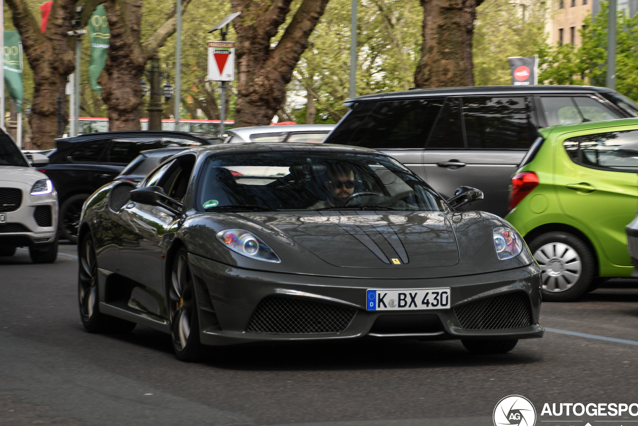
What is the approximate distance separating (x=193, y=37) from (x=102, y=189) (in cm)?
4926

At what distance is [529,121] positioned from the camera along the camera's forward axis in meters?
11.5

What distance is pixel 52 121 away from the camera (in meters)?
34.9

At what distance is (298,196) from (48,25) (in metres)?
29.4

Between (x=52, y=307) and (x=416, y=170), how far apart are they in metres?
4.12

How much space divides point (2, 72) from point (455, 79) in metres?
18.2

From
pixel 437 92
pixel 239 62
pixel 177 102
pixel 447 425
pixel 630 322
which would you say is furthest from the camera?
pixel 177 102

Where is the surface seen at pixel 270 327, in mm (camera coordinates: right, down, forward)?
(-260, 609, 6115)

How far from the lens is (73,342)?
761cm

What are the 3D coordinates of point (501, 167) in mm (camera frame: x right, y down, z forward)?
(1828, -451, 11545)

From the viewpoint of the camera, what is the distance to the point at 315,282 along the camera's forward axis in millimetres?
6015

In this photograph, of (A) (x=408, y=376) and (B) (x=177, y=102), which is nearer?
(A) (x=408, y=376)

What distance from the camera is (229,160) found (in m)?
7.20

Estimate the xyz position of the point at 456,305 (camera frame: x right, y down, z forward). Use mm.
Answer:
(734, 491, 6137)

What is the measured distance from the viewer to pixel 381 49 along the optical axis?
5074 centimetres

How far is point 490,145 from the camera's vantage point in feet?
38.3

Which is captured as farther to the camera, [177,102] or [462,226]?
[177,102]

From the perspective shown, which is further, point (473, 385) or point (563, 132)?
point (563, 132)

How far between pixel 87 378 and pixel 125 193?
2233 millimetres

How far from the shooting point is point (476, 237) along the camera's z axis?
6533 mm

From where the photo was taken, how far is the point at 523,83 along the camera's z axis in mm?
22391

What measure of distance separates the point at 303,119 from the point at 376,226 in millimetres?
58366

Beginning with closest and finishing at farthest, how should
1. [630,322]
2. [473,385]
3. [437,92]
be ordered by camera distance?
[473,385], [630,322], [437,92]
